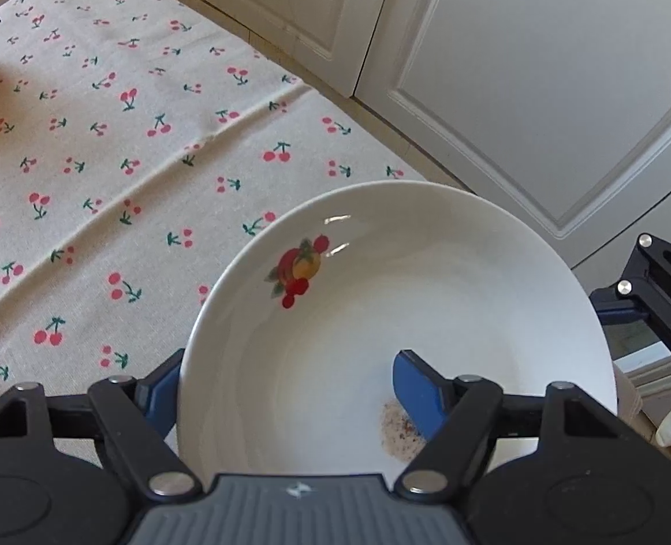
Operator: How far away from the viewer does the point at x=208, y=183 sit, in cm?
Robot: approximately 21.6 cm
Operator: If you measured straight from the point at x=552, y=298 to the point at x=223, y=46 with a ruler, what would you get, in cm?
Robot: approximately 26.2 cm
Operator: how far the point at x=208, y=183 from the point at x=379, y=433
Answer in cm.
Robot: approximately 14.9 cm
Operator: 23 cm: is the point at x=634, y=118 farther than that from the camera?
Robot: yes
Operator: Between the point at x=387, y=168 and the point at x=552, y=298, which is at greater depth?
Robot: the point at x=387, y=168
Operator: Give the depth of the point at x=223, y=46 relative to the camera. Answer in cm.
Robot: approximately 26.7 cm
